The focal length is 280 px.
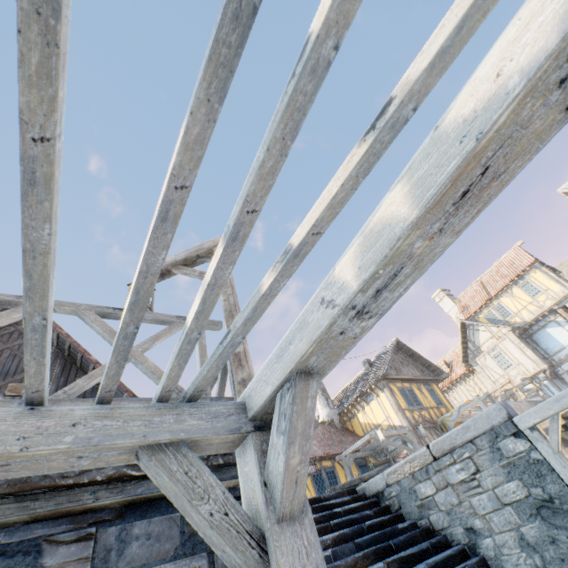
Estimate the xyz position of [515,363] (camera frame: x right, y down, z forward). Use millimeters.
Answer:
(17121, 5882, 21031)

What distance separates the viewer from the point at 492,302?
23438mm

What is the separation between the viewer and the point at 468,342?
958 inches

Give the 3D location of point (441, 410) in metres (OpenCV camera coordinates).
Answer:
(10.43, 8.37, 18.80)

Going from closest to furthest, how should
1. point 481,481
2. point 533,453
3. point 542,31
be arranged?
point 542,31, point 533,453, point 481,481

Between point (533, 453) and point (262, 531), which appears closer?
point (262, 531)

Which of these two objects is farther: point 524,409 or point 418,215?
point 524,409

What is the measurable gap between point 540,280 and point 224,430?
2740 centimetres

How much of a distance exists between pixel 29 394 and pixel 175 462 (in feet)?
2.33

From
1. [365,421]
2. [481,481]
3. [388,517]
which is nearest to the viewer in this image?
[481,481]

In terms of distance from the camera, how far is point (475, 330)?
24.0 m

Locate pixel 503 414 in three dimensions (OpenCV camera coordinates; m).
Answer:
(3.64, 2.15, 4.70)

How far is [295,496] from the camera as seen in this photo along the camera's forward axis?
1.42 m

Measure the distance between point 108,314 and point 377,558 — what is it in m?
5.52

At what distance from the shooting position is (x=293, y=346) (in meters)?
1.45

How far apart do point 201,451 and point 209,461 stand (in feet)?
1.98

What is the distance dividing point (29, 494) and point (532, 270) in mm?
28499

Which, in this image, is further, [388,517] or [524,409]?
[388,517]

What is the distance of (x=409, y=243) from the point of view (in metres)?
1.04

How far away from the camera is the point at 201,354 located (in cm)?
287

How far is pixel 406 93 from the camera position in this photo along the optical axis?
81cm

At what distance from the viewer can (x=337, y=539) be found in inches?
195

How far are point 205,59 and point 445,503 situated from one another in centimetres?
721
